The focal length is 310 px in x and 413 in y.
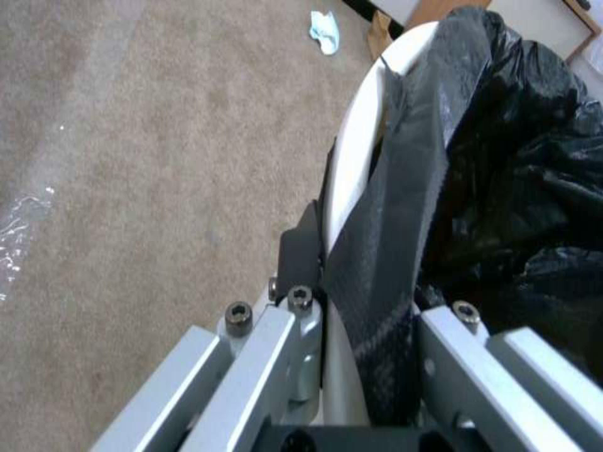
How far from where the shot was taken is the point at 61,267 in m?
0.407

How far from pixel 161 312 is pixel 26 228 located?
19.3 centimetres

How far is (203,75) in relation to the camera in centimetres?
67.4

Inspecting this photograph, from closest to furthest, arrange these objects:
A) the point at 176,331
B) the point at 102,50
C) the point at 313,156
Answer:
the point at 176,331 < the point at 102,50 < the point at 313,156

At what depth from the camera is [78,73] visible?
1.744 ft

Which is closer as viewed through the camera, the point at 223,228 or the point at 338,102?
the point at 223,228

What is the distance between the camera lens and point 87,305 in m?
0.404

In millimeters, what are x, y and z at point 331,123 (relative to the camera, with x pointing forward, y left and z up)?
(832, -82, 209)

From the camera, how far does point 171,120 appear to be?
0.586 meters

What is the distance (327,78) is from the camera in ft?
3.000

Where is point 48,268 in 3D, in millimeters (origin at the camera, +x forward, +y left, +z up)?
(399, 334, -42)

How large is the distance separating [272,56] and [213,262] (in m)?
0.503

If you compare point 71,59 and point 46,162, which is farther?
point 71,59

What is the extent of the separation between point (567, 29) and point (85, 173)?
131.9 cm

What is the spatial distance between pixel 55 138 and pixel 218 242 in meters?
0.275

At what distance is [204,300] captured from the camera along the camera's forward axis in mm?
482

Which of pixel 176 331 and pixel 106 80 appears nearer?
pixel 176 331

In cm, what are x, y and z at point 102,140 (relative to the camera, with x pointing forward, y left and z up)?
(50.4, 33.1, 10.7)

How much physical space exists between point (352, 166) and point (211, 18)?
79.0 centimetres

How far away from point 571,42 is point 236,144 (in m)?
1.104

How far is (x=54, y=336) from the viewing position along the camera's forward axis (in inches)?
14.77

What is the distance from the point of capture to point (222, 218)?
556 mm

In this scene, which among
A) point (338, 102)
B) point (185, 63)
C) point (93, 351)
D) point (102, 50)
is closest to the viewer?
point (93, 351)
